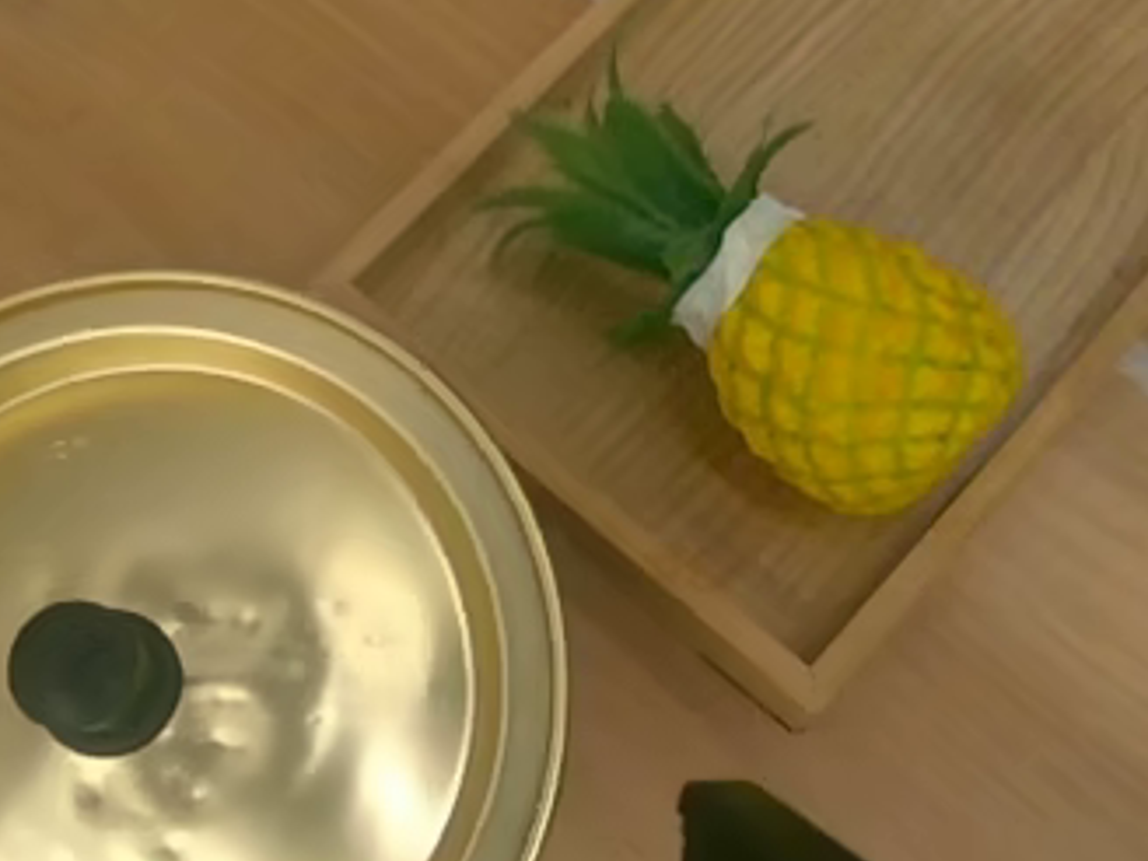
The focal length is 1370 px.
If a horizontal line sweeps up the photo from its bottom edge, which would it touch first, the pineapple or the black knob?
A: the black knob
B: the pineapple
A
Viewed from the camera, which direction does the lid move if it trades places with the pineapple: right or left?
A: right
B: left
A
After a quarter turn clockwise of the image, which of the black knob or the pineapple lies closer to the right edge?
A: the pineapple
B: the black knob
A
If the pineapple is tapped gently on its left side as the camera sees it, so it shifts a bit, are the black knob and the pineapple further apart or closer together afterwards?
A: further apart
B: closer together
A
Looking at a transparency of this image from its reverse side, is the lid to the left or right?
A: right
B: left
A
